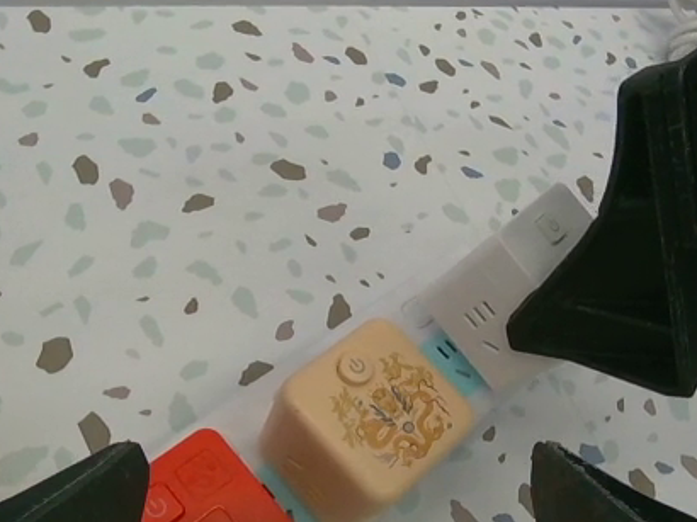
Of the white socket adapter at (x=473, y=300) or the beige cube at (x=368, y=417), which would a left-moving sweep hit last? Format: JSON
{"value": "the beige cube"}
With y measured downward from the top of the image, whose center has the lower y number, the white socket adapter or the beige cube at (x=368, y=417)? Format: JSON
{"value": "the white socket adapter"}
Would the left arm have the shorter reach to the white socket adapter, if arms stood at the photo's left and right edges? Format: JSON
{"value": "no"}
